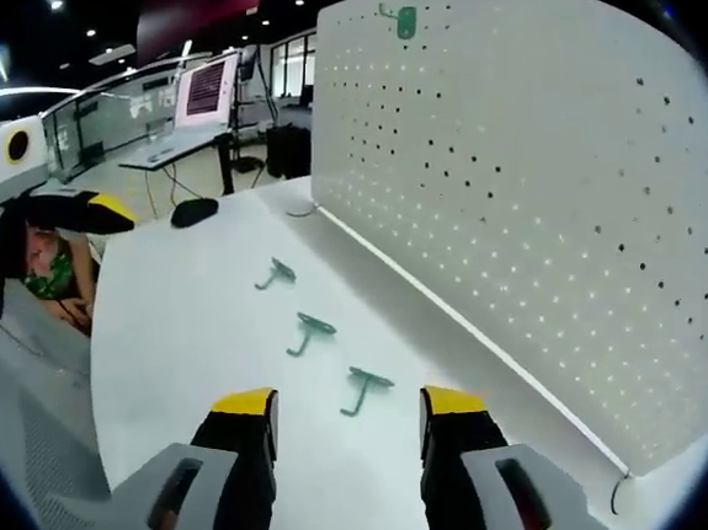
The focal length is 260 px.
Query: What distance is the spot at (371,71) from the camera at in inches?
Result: 9.9 inches
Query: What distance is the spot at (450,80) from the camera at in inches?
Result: 7.4 inches
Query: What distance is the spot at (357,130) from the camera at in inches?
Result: 12.4 inches
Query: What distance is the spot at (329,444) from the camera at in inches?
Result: 6.8 inches
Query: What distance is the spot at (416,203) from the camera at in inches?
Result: 11.2 inches
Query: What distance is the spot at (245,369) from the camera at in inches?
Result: 8.6 inches
